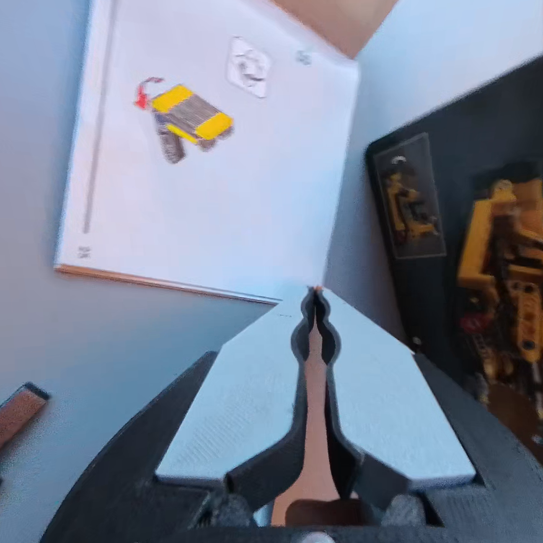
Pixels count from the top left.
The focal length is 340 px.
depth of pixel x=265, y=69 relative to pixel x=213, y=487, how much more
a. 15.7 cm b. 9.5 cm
b
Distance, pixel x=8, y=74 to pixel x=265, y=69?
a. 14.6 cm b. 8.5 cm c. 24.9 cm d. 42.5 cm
b
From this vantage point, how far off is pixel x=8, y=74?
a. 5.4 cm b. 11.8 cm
b
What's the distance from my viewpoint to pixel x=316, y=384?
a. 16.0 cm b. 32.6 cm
a
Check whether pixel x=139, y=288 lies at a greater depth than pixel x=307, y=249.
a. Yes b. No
b
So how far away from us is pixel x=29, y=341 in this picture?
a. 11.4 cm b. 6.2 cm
a
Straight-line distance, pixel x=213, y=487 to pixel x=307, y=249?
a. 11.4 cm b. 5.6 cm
a
